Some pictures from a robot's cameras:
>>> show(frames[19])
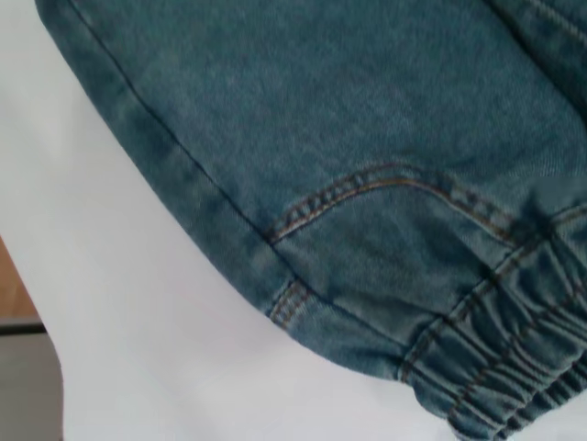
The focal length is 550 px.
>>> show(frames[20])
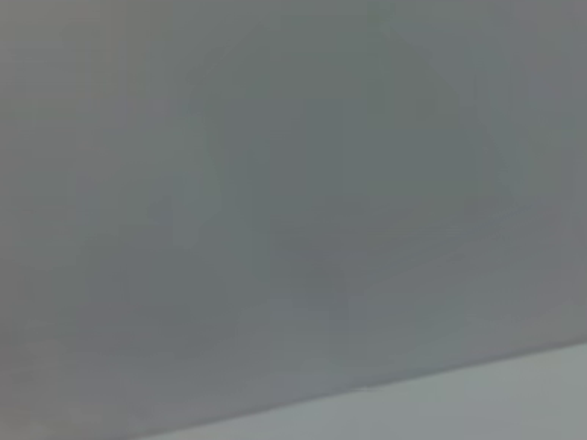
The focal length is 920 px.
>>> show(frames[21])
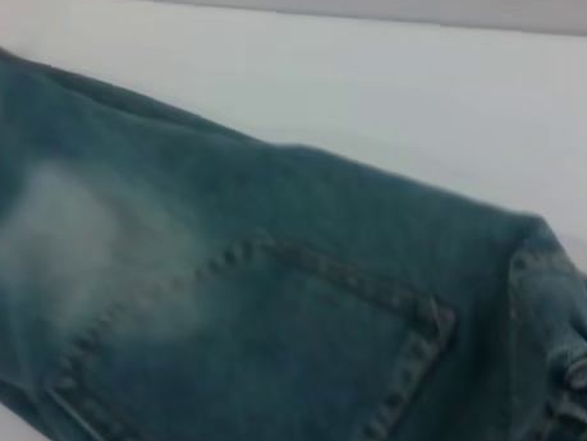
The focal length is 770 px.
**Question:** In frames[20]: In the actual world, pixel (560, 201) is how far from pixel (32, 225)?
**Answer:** Measured point to point, pixel (560, 201) and pixel (32, 225) are 12.4 inches apart.

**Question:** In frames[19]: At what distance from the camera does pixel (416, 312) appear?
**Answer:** The camera depth at pixel (416, 312) is 9.4 inches.

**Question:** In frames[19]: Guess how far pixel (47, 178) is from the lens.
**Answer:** Pixel (47, 178) has a depth from the camera of 12.7 inches.

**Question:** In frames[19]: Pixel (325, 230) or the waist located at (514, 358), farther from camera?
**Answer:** Between pixel (325, 230) and the waist located at (514, 358), the greater distance from the camera belongs to pixel (325, 230).

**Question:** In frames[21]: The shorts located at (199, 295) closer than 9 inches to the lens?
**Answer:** No

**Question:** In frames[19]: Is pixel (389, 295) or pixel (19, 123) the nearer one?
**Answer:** For pixel (389, 295) versus pixel (19, 123), closer to the camera is pixel (389, 295).

